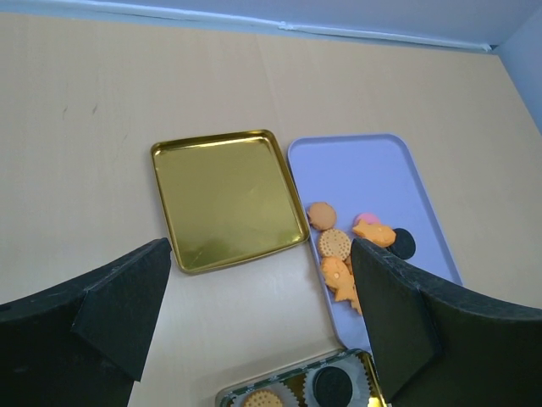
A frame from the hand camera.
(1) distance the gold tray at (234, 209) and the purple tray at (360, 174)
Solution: That's roughly 0.209 m.
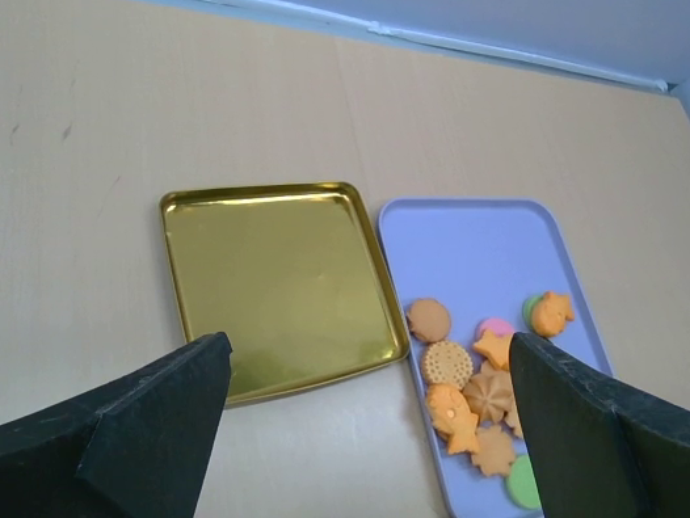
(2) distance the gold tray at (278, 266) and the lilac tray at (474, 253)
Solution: That's roughly 0.199 m.
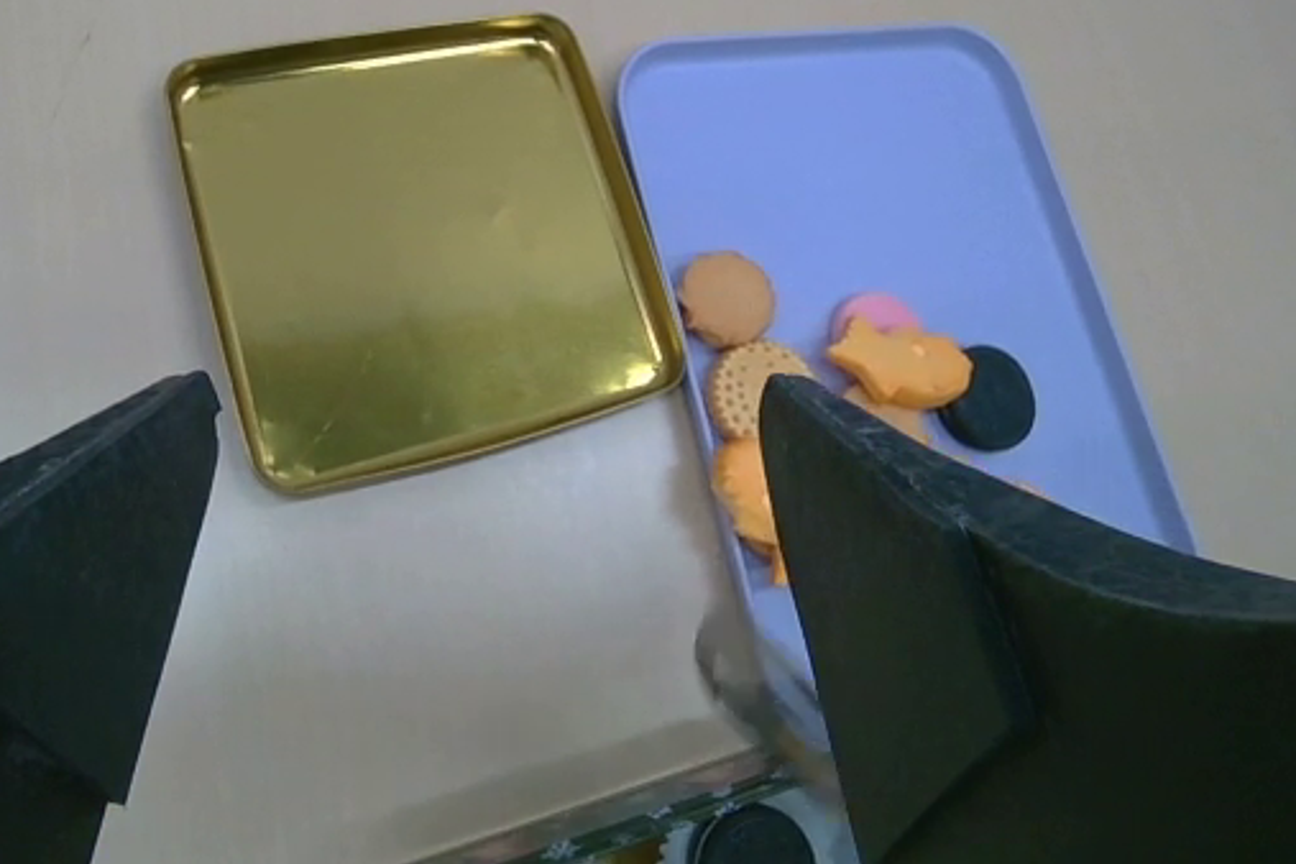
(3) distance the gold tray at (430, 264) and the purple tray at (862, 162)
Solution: That's roughly 0.214 m.
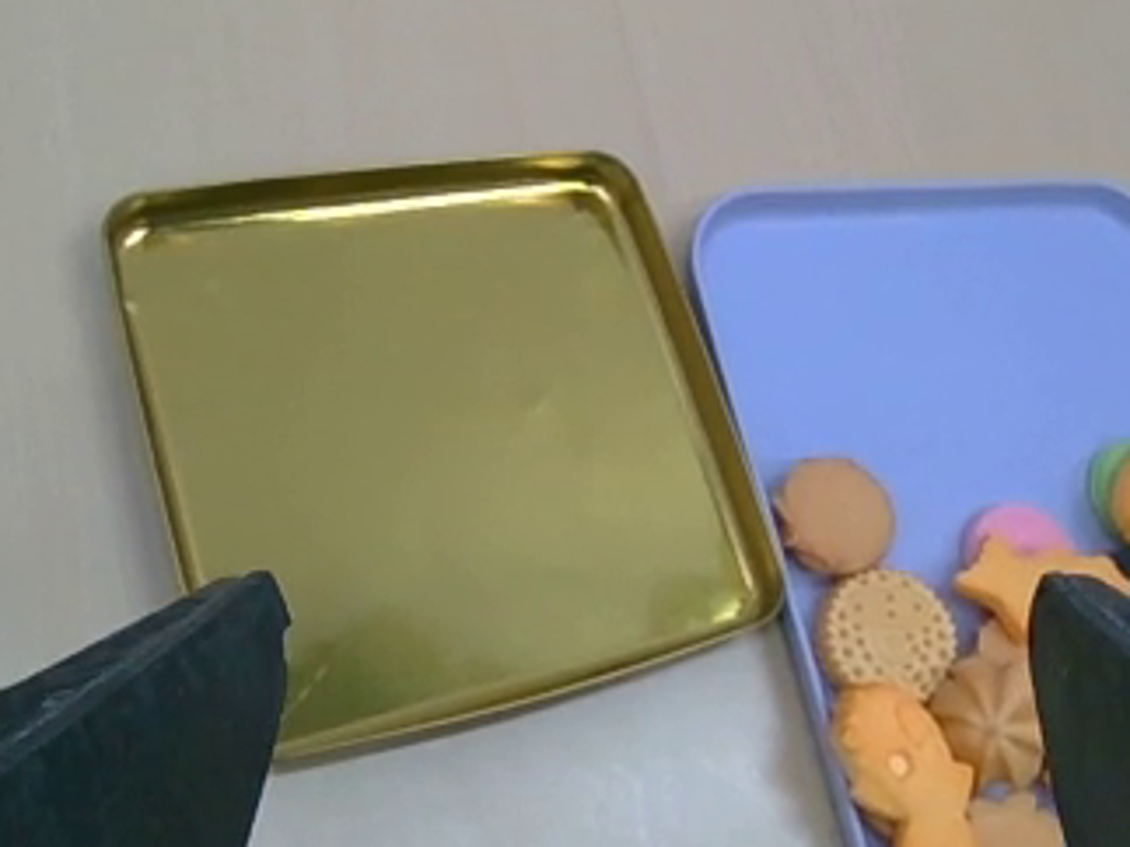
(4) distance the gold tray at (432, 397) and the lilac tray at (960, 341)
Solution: That's roughly 0.201 m.
